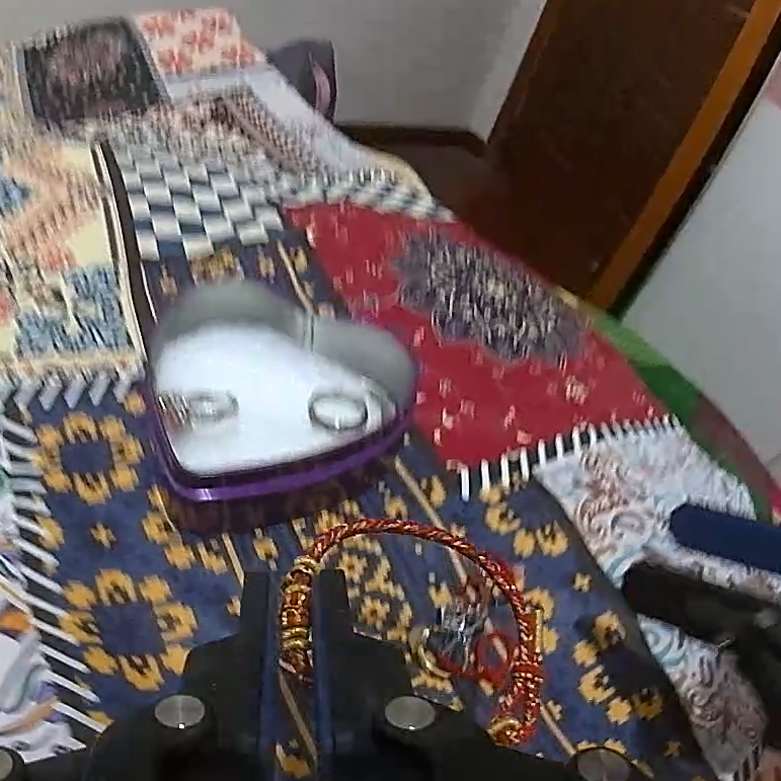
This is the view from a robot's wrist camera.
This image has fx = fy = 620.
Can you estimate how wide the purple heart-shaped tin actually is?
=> about 0.095 m
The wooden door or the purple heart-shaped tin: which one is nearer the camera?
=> the purple heart-shaped tin
